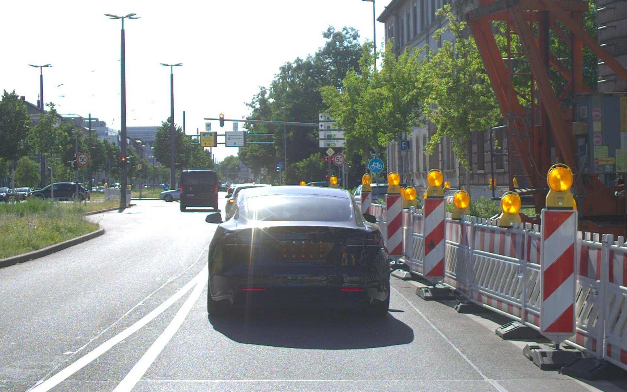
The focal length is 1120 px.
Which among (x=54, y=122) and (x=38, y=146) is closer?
(x=38, y=146)

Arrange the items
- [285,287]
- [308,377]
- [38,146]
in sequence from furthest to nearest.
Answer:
1. [38,146]
2. [285,287]
3. [308,377]

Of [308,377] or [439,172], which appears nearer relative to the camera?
[308,377]

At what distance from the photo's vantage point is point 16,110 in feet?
163

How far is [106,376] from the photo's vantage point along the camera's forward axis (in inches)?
341

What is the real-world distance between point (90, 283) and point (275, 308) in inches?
223

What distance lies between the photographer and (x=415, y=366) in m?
9.22

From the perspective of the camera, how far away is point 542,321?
10.4 m

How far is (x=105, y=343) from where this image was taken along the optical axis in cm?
1032

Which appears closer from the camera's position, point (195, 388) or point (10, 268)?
point (195, 388)

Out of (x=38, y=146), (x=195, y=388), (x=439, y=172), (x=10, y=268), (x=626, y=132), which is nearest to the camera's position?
(x=195, y=388)

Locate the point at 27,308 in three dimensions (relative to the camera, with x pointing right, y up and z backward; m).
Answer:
(-3.29, -1.34, -12.97)

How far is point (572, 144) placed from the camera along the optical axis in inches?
579

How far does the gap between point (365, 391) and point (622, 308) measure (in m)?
2.15

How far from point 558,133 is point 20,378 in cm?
956

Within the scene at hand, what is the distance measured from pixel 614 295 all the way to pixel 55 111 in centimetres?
5348

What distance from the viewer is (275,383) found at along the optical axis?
858 centimetres

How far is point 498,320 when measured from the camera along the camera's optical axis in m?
12.4

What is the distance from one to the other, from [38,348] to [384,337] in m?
3.31

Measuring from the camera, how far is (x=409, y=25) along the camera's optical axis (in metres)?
68.6

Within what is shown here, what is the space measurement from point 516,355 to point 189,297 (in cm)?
569

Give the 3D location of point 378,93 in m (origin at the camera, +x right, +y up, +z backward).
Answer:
(2.57, 3.75, -42.96)

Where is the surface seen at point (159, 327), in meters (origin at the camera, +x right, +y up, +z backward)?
(-1.54, -1.37, -11.40)
